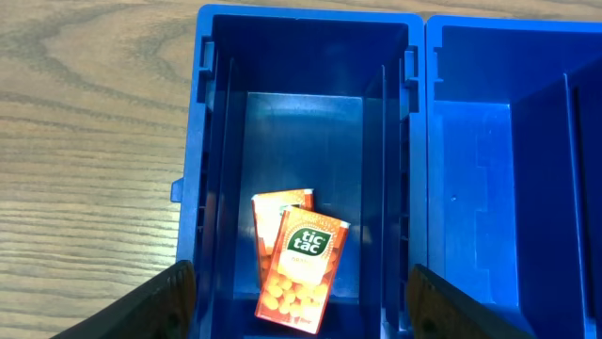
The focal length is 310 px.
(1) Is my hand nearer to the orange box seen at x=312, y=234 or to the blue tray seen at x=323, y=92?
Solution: The orange box.
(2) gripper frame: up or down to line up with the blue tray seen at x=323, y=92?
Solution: Up.
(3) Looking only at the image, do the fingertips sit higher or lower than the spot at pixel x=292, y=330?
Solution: Higher.
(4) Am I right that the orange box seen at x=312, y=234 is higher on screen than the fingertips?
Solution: Yes.
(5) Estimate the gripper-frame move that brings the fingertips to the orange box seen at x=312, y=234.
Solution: Right: 6 mm; down: 31 mm; forward: 63 mm.
